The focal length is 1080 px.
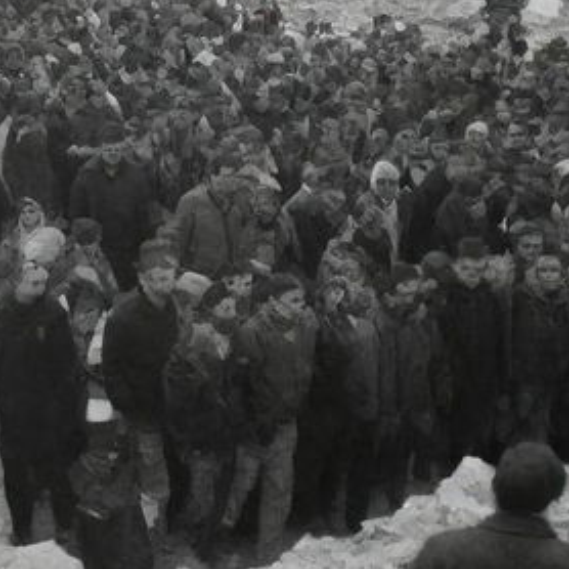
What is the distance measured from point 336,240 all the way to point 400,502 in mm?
1807

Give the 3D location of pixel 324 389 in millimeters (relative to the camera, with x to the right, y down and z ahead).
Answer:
(223, 601, 6236)

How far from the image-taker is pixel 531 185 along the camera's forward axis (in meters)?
8.30

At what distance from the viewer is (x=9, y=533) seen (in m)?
5.14

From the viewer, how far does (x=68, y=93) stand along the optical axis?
10.1 metres

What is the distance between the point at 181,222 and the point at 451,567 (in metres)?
4.80

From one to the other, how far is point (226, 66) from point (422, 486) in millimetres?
6376

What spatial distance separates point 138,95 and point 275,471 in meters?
5.51

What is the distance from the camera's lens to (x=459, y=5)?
23.2 metres

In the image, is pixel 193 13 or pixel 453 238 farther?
pixel 193 13

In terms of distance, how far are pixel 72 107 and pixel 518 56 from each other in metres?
7.99

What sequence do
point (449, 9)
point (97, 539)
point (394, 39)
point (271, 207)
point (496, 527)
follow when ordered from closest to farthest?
1. point (496, 527)
2. point (97, 539)
3. point (271, 207)
4. point (394, 39)
5. point (449, 9)

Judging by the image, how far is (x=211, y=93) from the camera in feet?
34.5

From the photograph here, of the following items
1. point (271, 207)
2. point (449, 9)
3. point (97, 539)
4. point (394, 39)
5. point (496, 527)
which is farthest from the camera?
point (449, 9)

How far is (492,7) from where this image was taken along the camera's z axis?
1994 cm

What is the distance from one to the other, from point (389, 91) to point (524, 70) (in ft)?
10.00

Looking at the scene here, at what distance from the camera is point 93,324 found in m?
6.73

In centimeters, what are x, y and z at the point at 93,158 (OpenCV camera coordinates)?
(-149, -98, 831)

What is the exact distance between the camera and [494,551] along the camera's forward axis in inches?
131

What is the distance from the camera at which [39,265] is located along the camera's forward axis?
20.6 feet

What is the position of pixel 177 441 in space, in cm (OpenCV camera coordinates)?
(-60, 86, 598)

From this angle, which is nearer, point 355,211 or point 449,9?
point 355,211

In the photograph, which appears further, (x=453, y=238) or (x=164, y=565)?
(x=453, y=238)
